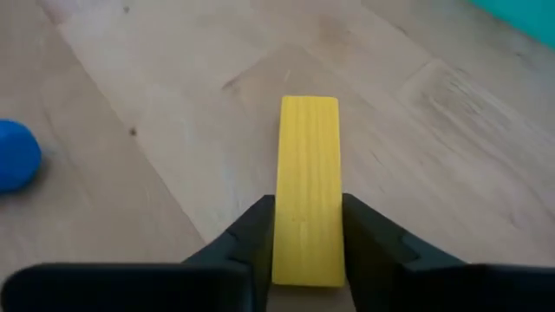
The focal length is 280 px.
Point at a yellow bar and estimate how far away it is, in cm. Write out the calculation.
Position in the image: (309, 261)
Endpoints: (277, 191), (341, 191)
Apparent size = 341 - 277 = 64 px
Physical size ≈ 2.1 cm
Distance from the camera = focal length · physical size / apparent size = 280 · 2.1 / 64 = 9.2 cm
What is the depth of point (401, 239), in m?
0.070
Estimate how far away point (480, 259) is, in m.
0.087
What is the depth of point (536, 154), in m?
0.098
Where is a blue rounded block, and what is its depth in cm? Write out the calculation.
Position in the image: (20, 150)
Endpoints: (20, 124), (20, 187)
Apparent size = 187 - 124 = 63 px
Physical size ≈ 2.3 cm
Distance from the camera = focal length · physical size / apparent size = 280 · 2.3 / 63 = 10.2 cm
